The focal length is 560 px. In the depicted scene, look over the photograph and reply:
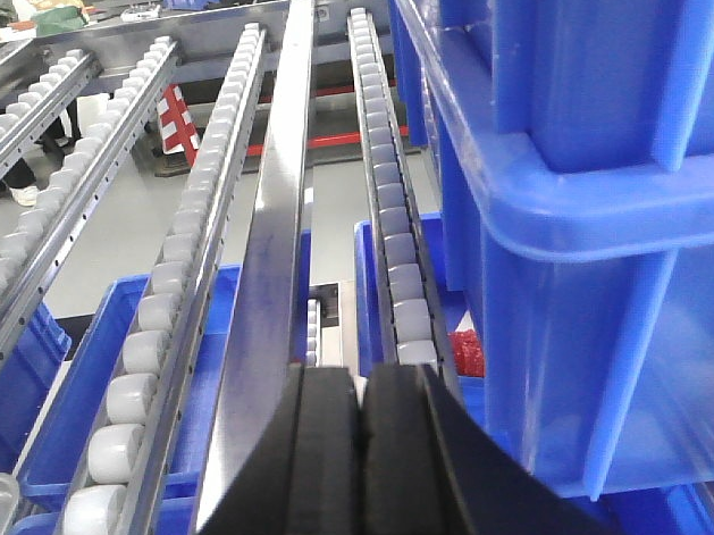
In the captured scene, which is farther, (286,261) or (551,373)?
(286,261)

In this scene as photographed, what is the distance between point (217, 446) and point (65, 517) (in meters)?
0.09

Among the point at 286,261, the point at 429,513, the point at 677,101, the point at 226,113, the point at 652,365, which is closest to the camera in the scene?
the point at 429,513

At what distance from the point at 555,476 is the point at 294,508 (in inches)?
8.27

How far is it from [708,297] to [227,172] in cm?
47.1

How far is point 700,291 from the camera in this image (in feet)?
0.58

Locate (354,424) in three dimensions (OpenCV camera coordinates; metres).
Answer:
(0.000, 0.026, 0.094)

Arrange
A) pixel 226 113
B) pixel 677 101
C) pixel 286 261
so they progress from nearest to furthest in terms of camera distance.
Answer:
pixel 677 101 < pixel 286 261 < pixel 226 113

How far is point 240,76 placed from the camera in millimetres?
745

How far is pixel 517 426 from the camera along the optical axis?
251 mm

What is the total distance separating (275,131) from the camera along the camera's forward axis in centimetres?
51.8

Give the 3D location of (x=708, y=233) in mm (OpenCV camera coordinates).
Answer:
(90, -9, 145)

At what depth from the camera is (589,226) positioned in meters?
0.14

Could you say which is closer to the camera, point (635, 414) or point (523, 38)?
point (523, 38)

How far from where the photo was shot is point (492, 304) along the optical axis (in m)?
0.21

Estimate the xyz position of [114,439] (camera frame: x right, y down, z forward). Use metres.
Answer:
(-0.131, 0.093, 0.308)

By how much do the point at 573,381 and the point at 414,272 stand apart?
0.21m

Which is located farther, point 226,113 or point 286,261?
point 226,113

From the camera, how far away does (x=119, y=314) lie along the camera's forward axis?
1.01 m

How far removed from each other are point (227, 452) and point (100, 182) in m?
0.46

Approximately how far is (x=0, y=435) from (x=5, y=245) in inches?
22.41

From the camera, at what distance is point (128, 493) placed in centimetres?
29.9

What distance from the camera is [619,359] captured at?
0.19 m
